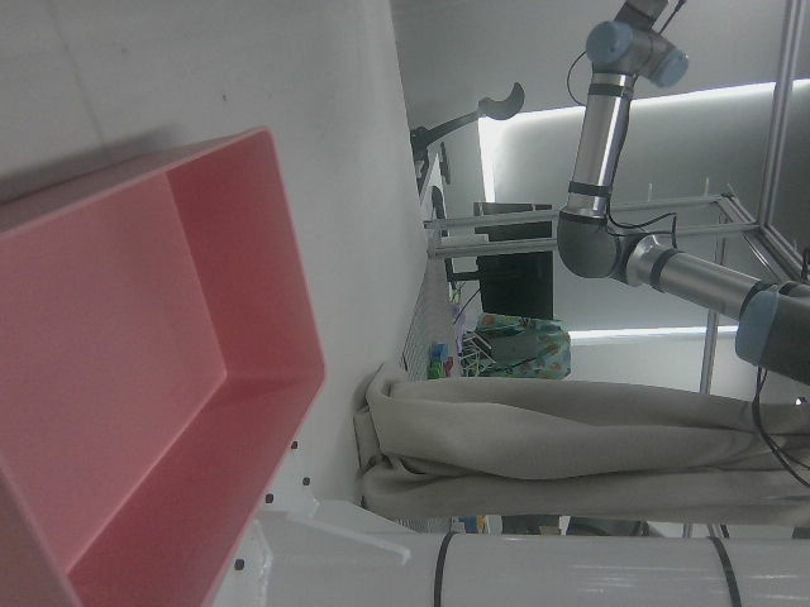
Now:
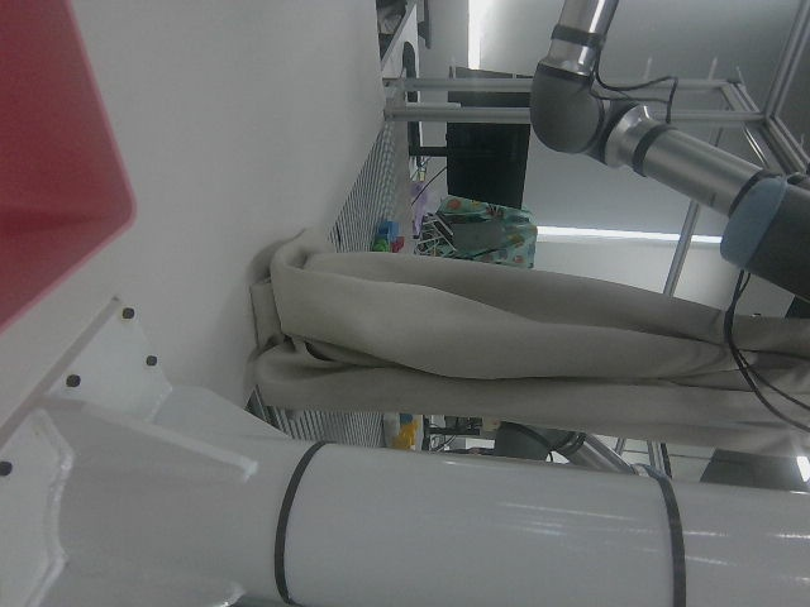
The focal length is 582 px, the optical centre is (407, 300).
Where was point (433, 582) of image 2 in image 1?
out of view
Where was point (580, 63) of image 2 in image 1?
[594, 210]
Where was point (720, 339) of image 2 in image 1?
[751, 427]
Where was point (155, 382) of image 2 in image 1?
[308, 499]
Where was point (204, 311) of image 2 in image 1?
[328, 440]
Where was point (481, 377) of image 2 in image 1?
[553, 477]
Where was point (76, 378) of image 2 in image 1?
[271, 496]
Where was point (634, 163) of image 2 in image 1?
[652, 282]
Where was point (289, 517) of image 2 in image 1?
[441, 589]
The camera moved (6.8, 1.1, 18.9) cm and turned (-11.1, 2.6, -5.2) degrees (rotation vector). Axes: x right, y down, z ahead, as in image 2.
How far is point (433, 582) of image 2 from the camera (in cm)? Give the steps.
Match in image 1: out of view, so can't triangulate
Depth ≈ 38.9 cm
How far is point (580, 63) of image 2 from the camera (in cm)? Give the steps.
Match in image 1: (594, 210)
Lens distortion: small
Corrected for the turn = (594, 210) rotated by (11.1, -2.6, 5.2) degrees = (586, 109)
Parallax in y = 109 - 63 = 46 px
Pixels from centre = 109 - 300 = -191 px
Depth = (focal length * move down - pixels from centre * move ahead) / parallax = (582 * 1.1 - (-191) * 18.9) / 46 = (640.2 - (-3609.9)) / 46 = 4250.1 / 46 = 92.4 cm
